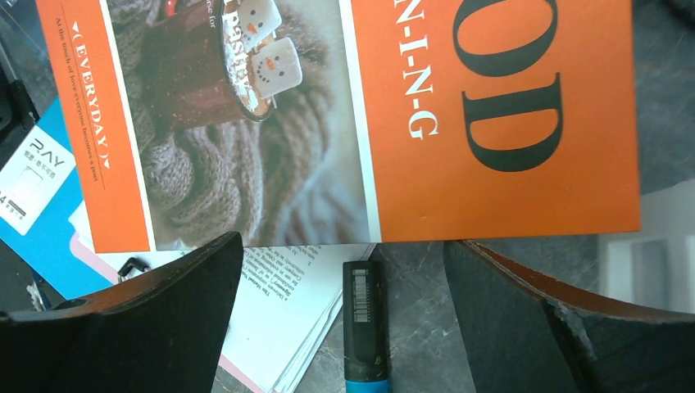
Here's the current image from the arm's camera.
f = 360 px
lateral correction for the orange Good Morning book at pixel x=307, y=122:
left
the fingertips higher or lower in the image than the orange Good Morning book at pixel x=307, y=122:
lower
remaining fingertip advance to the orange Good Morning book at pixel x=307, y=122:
4 centimeters
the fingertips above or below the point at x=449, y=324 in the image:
above
